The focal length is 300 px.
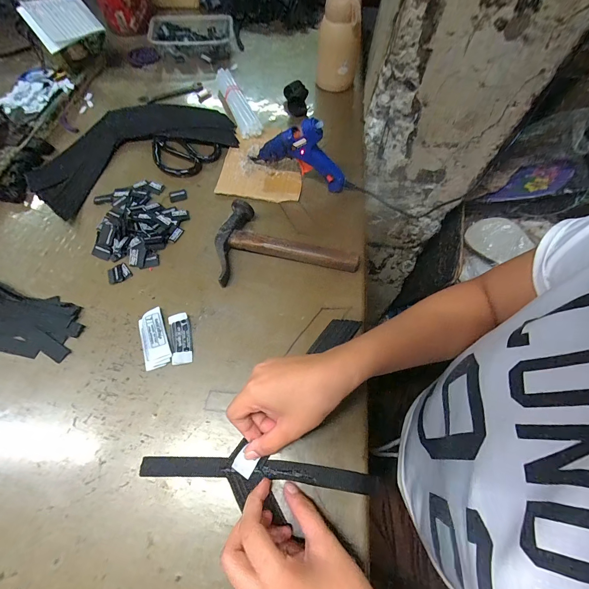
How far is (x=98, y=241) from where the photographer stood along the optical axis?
1.304ft

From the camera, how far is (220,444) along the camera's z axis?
0.956ft

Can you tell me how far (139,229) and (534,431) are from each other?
1.517 ft

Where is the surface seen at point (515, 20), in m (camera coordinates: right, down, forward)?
(0.252, -0.312, 0.336)

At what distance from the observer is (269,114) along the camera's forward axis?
0.54 m

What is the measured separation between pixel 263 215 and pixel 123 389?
280mm

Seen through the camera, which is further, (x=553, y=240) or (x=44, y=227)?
(x=44, y=227)

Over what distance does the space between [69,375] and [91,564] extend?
0.567 feet

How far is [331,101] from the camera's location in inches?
24.40

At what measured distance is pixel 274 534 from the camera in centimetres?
24.7

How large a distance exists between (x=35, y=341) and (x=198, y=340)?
7.11 inches

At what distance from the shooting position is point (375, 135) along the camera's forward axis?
21.39 inches

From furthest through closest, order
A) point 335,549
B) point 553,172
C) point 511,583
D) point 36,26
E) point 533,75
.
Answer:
point 553,172, point 36,26, point 533,75, point 335,549, point 511,583

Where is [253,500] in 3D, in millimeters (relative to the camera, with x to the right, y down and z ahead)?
(-33, 165, 236)

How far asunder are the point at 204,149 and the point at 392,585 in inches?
25.54

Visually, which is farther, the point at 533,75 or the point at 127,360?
the point at 533,75

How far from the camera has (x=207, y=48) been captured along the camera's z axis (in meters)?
0.61

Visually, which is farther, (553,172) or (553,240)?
(553,172)

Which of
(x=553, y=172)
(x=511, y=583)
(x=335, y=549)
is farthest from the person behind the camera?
(x=553, y=172)

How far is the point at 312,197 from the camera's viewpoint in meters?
0.46

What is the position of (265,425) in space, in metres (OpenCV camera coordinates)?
(-0.028, 0.128, 0.289)

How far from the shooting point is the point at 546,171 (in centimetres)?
65.2

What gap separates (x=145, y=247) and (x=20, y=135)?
0.32m
